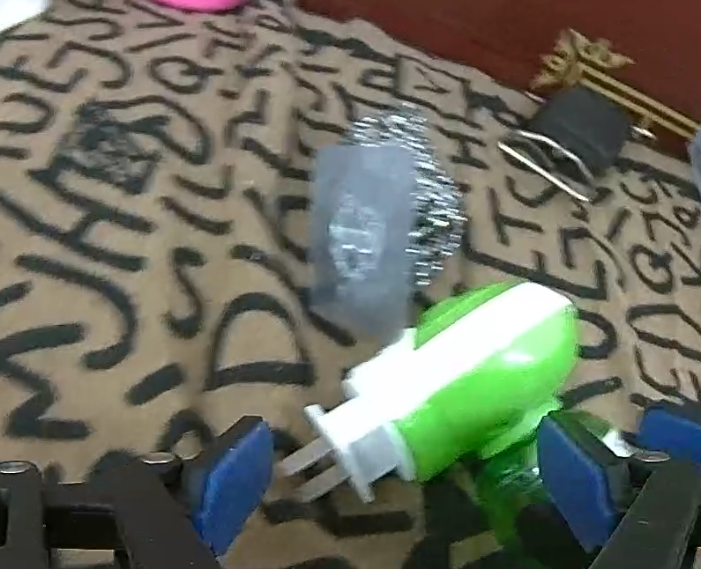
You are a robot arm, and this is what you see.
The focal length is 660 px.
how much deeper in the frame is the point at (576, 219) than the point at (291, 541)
13.0 centimeters

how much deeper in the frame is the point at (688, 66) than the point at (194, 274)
15.3 centimeters

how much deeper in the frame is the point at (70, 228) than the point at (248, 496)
8.4 centimeters

